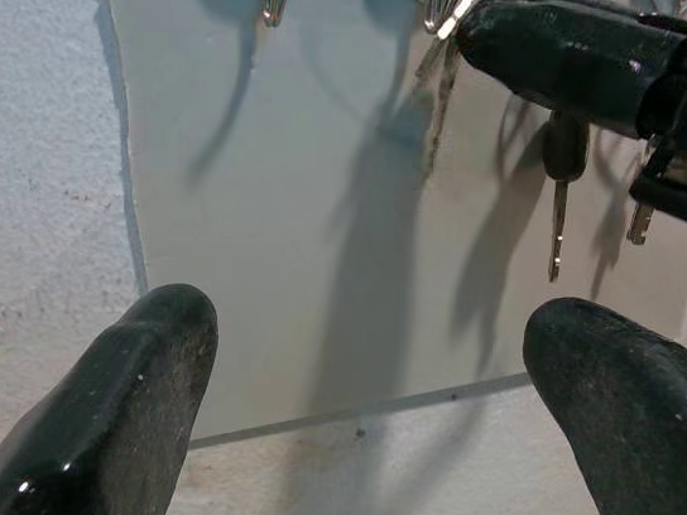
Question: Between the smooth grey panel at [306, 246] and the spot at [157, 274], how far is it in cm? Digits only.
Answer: 5.9

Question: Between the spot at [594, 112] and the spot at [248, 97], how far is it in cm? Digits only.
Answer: 11.3

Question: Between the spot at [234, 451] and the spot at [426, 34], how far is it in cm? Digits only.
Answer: 19.5

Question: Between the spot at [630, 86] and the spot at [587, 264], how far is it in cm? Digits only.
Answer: 14.4

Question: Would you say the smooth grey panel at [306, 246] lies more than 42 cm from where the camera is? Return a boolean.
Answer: false

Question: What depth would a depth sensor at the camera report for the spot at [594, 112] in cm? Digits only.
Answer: 14.5

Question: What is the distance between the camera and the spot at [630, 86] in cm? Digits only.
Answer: 13.5

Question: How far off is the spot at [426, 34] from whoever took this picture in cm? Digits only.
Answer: 19.9

